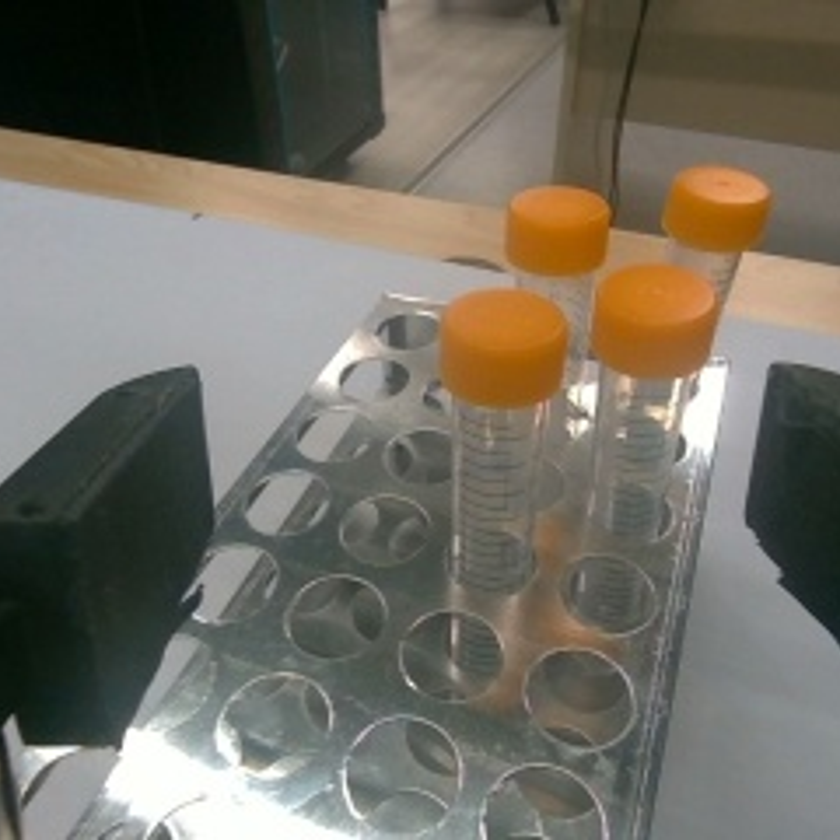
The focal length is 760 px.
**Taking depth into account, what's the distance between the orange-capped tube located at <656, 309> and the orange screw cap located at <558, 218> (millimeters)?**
33 mm.

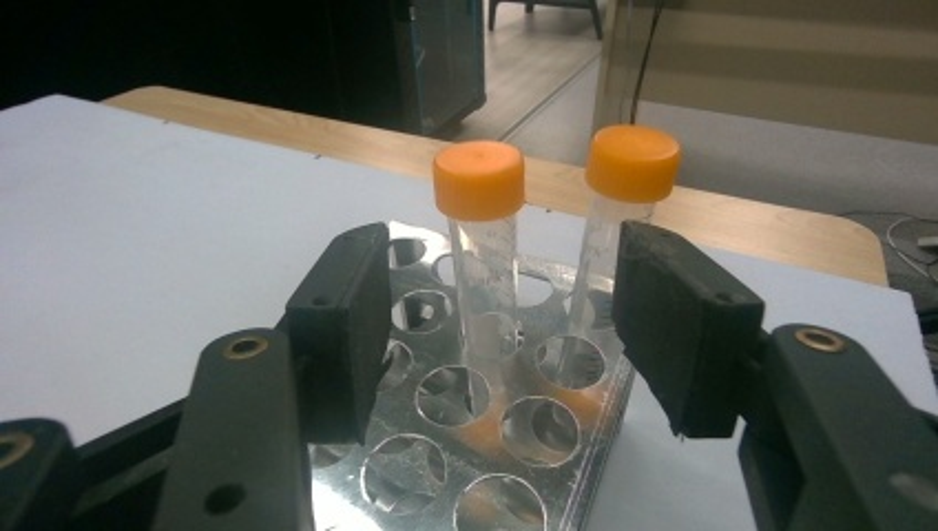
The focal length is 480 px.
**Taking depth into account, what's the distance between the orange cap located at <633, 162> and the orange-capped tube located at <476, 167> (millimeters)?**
36 mm.

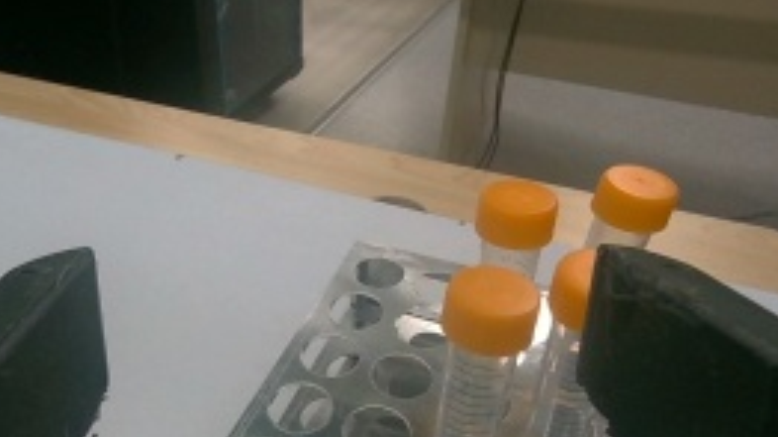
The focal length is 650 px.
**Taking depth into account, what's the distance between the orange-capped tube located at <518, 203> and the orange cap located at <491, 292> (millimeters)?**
39 mm.

